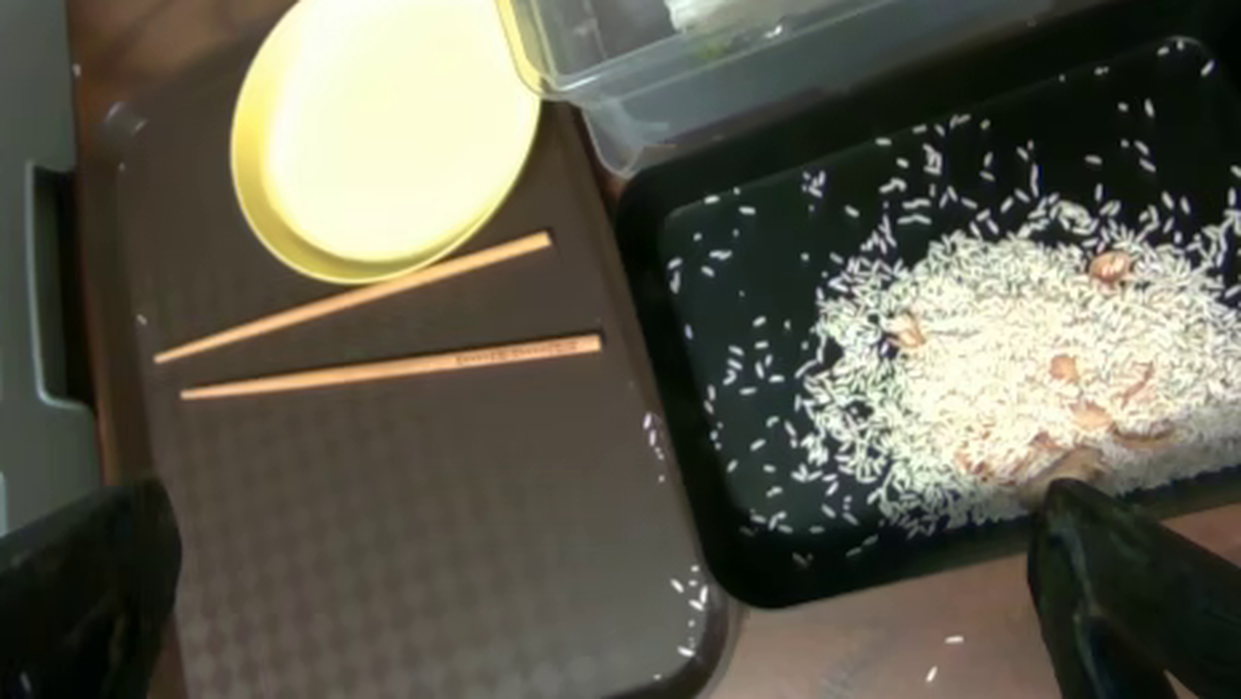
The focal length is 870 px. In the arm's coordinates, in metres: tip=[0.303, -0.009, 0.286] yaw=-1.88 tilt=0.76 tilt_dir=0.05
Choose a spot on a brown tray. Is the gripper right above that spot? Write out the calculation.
Brown tray: at (436, 532)
Where the gripper would land: (819, 502)
Error right in the image ≈ -0.179 m
Error up in the image ≈ -0.015 m
Image right, in the arm's axes = (cos(yaw), sin(yaw)) = (cos(-1.88), sin(-1.88)) = (-0.304, -0.953)
Image up, in the arm's axes = (-sin(yaw), cos(yaw)) = (0.953, -0.304)
Move = error right × image right + error up × image up = -0.179 × (-0.304, -0.953) + (-0.015) × (0.953, -0.304) = (0.040, 0.175) m
Target = tip + move = (0.303, -0.009) + (0.040, 0.175) = (0.343, 0.166) m
Length of the move = √(0.040² + 0.175²) = 0.180 m
Lined up (within 0.02 m)? 0.180 ≥ 0.02, so no
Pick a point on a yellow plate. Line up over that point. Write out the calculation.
Yellow plate: at (382, 118)
Where the gripper would land: (819, 502)
Error right in the image ≈ -0.222 m
Error up in the image ≈ 0.201 m
Image right, in the arm's axes = (cos(yaw), sin(yaw)) = (cos(-1.88), sin(-1.88)) = (-0.304, -0.953)
Image up, in the arm's axes = (-sin(yaw), cos(yaw)) = (0.953, -0.304)
Move = error right × image right + error up × image up = -0.222 × (-0.304, -0.953) + 0.201 × (0.953, -0.304) = (0.259, 0.150) m
Target = tip + move = (0.303, -0.009) + (0.259, 0.150) = (0.562, 0.141) m
Length of the move = √(0.259² + 0.150²) = 0.299 m
Lined up before the move (within 0.02 m)? 0.299 ≥ 0.02, so no
